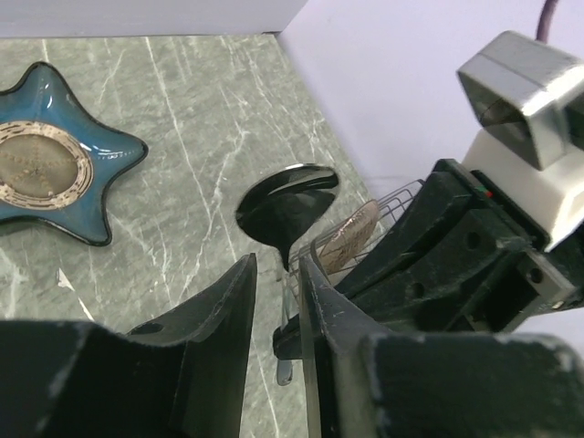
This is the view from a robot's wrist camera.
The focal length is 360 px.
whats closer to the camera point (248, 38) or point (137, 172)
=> That would be point (137, 172).
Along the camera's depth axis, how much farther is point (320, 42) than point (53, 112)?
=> Approximately 37.2 cm.
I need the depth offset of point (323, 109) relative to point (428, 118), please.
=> 12.9 cm, approximately.
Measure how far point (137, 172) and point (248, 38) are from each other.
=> I'd say 41.8 cm.
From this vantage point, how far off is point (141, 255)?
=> Point (141, 255) sits about 43.0 cm away.
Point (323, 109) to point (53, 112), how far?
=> It comes to 57.4 cm.
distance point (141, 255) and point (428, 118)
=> 58.8 cm or so.
